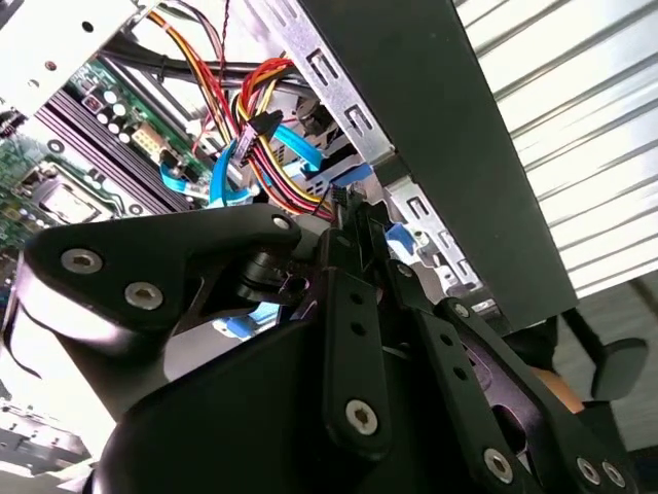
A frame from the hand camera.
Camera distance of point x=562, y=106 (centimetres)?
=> About 32.9 cm.
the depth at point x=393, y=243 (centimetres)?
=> About 19.3 cm.
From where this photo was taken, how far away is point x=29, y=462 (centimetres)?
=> I'd say 33.9 cm.
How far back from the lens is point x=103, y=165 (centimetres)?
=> 32.2 cm from the camera.
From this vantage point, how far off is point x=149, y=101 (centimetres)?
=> It's roughly 30.0 cm from the lens.
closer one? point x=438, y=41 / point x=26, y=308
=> Point x=26, y=308 is in front.
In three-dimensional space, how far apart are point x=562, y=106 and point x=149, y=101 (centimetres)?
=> Roughly 32.6 cm.
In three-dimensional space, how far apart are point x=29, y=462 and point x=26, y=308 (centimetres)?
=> About 38.1 cm.
